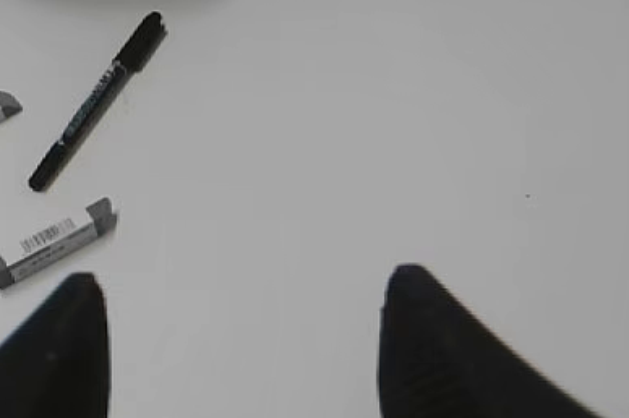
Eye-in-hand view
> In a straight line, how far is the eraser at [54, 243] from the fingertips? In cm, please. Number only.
27.2
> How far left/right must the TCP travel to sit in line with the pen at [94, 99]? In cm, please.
7.9 to the left
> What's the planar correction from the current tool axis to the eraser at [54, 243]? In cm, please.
8.8 to the left / 11.7 down
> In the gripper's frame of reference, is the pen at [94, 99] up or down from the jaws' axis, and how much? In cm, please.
7.6 down
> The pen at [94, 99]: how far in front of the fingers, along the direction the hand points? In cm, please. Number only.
31.9
